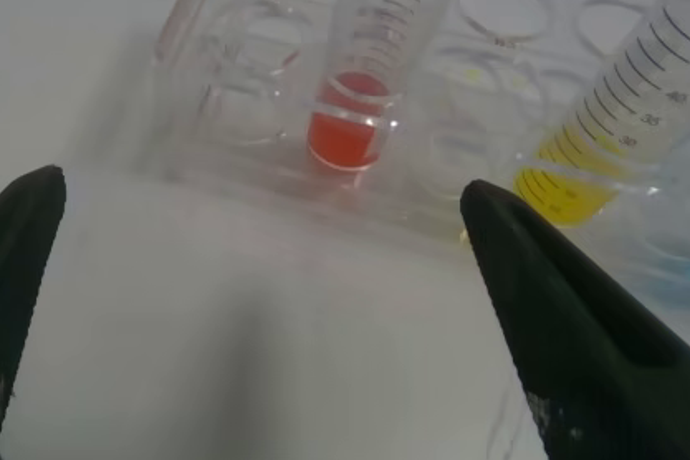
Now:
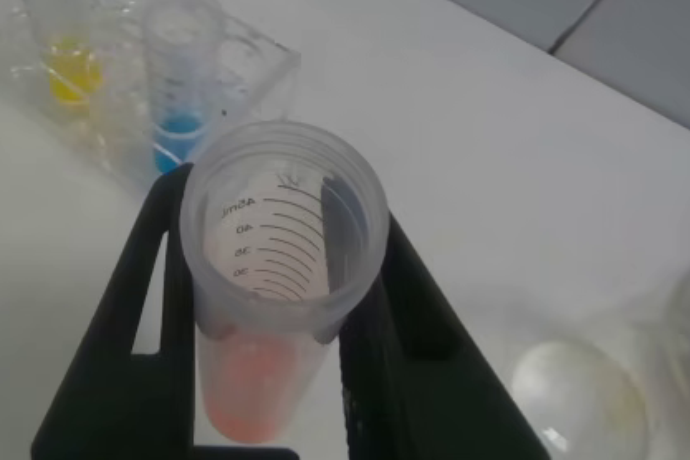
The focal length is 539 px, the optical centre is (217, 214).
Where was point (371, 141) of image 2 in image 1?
out of view
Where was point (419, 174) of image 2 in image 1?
out of view
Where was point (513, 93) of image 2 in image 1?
out of view
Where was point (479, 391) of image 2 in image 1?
on the gripper
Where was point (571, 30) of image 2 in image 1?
out of view
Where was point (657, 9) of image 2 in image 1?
out of view
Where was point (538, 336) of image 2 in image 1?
out of view
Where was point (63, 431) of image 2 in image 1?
on the gripper
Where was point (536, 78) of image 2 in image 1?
out of view
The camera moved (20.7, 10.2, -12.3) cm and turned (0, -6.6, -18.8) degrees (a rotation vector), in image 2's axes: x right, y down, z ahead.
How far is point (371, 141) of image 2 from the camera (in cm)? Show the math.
In image 1: out of view, so can't triangulate
Depth by eye ≈ 32.2 cm
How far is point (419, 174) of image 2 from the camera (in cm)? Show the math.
In image 1: out of view, so can't triangulate
Depth by eye ≈ 31.3 cm
